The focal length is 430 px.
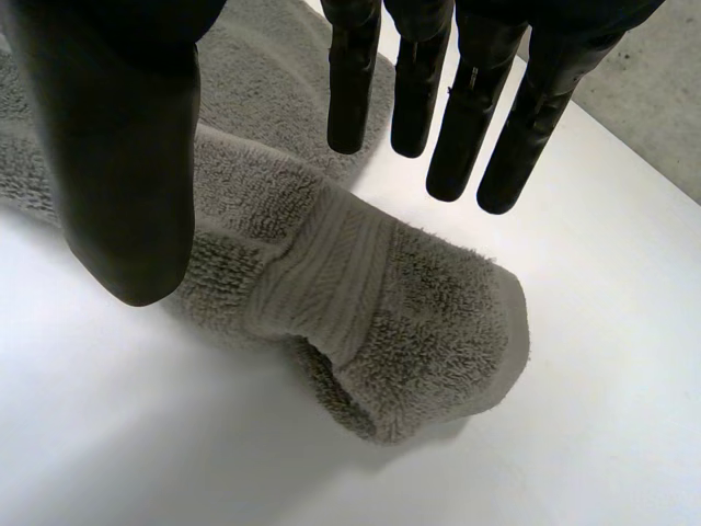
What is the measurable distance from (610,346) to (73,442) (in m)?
0.303

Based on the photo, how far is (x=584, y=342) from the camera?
0.276m

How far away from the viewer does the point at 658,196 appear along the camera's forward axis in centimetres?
51.9

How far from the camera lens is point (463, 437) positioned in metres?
0.201

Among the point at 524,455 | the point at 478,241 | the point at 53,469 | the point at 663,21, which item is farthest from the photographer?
the point at 663,21

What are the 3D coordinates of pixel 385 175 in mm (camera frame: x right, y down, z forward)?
(27, -58, 300)

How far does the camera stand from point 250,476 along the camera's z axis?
155 millimetres

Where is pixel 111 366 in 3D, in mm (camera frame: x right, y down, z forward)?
(-87, 40, 159)

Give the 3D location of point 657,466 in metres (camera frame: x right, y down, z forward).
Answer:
(0.175, 0.116, 0.240)

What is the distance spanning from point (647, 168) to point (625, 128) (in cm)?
6.2

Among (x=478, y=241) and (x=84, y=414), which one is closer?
(x=84, y=414)

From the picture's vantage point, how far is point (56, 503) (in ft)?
0.429

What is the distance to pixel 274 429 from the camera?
168mm

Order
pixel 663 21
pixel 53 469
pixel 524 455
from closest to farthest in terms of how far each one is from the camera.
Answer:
1. pixel 53 469
2. pixel 524 455
3. pixel 663 21

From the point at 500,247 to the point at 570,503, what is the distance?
158 millimetres

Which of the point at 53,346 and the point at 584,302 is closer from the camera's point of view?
the point at 53,346

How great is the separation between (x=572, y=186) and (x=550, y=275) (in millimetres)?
159

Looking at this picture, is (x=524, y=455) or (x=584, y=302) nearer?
(x=524, y=455)

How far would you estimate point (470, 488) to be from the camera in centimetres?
18.7

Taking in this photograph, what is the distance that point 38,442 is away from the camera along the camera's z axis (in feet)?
0.452

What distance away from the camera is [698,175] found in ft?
1.788

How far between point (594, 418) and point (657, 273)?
0.219m

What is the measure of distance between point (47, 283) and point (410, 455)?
163 millimetres
